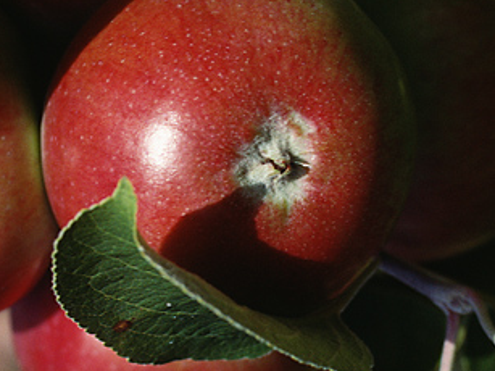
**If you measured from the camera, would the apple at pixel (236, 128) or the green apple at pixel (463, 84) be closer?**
the apple

